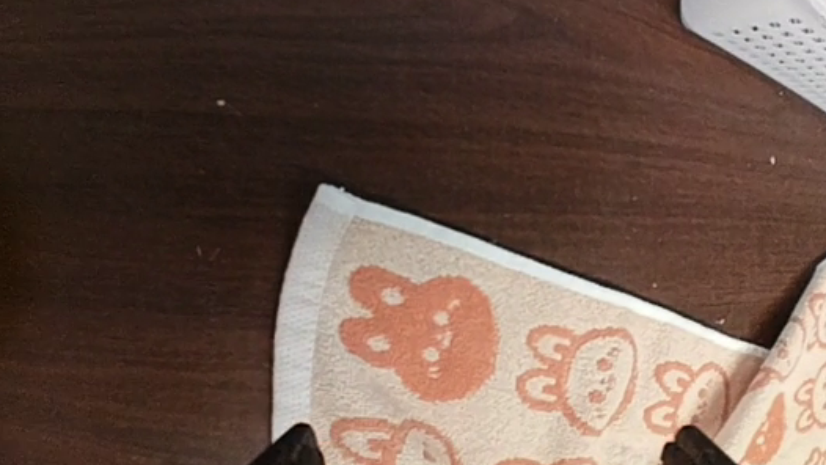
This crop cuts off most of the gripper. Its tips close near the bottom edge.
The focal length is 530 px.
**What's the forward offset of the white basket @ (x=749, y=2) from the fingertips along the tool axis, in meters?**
Roughly 0.180 meters

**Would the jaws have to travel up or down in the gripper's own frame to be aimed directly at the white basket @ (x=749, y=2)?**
Up

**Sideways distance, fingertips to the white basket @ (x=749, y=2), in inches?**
Right by 4.9 inches

